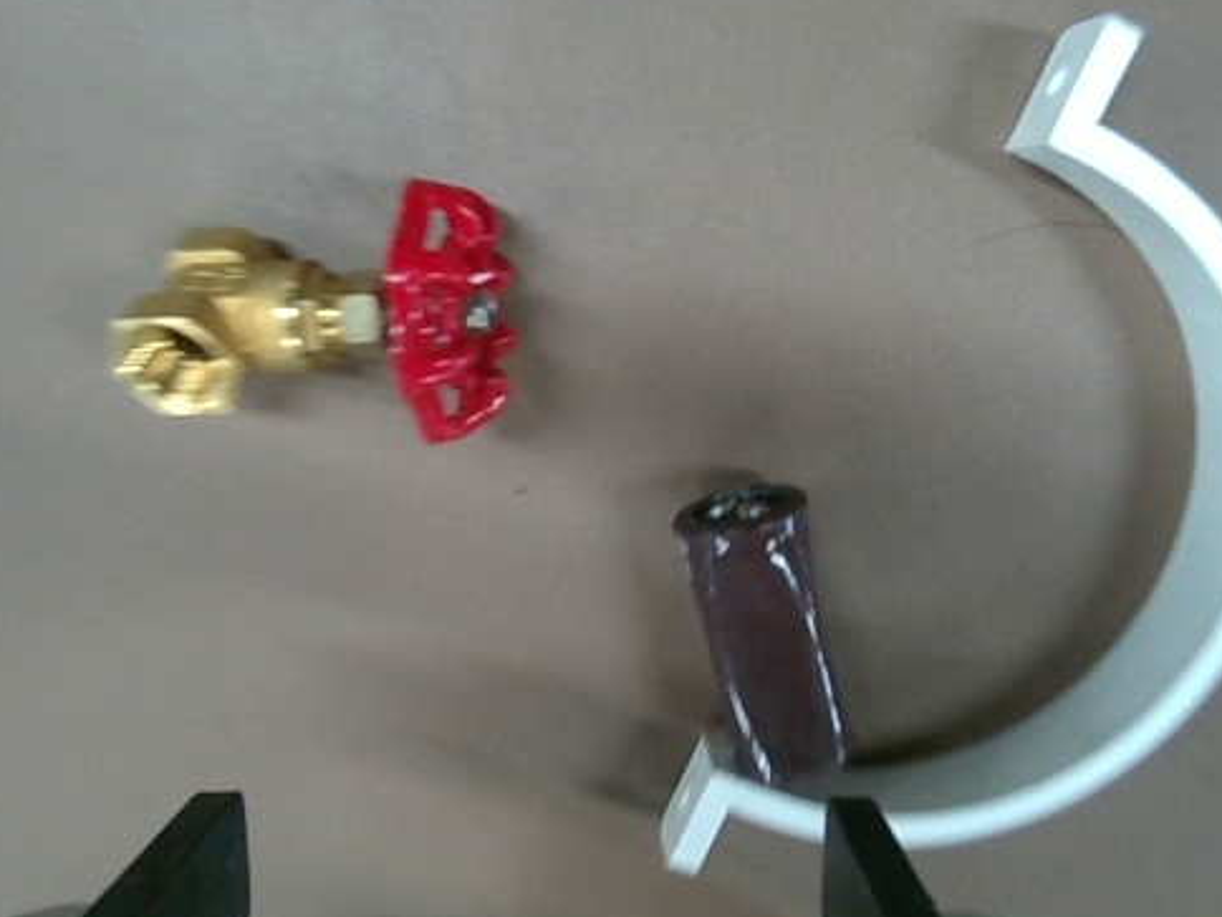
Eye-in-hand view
Which of the dark brown electrolytic capacitor or the white curved bracket survives longer if the picture is cropped downward from its top?
the dark brown electrolytic capacitor

As a diptych made by cutting this image in two, which panel omits the white curved bracket, left or right?
left

In the camera's view, should the gripper head right or left to get from the dark brown electrolytic capacitor to the white curved bracket?
right

Which edge should a side-to-side scan start from, right or left, if the dark brown electrolytic capacitor is meant to come ahead of the red handwheel?
right

